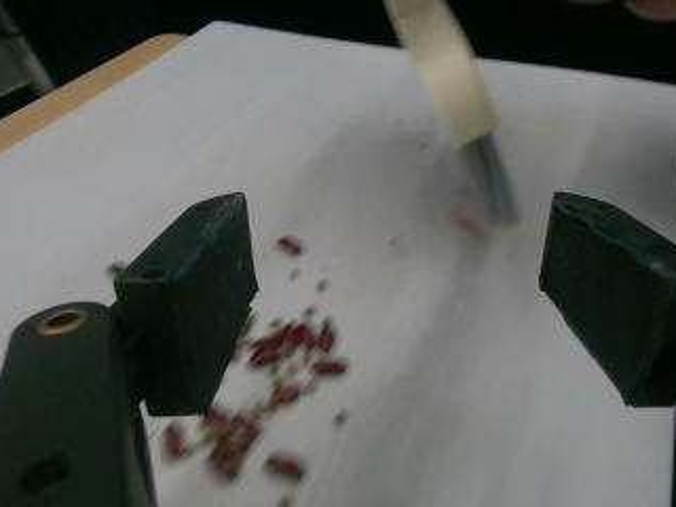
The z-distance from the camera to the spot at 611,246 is 8.0 centimetres.
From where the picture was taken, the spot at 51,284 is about 28.7 centimetres away.
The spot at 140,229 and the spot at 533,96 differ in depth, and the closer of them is the spot at 140,229.
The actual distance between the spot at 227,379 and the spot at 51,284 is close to 13.9 centimetres.
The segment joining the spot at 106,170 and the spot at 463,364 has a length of 30.4 centimetres.
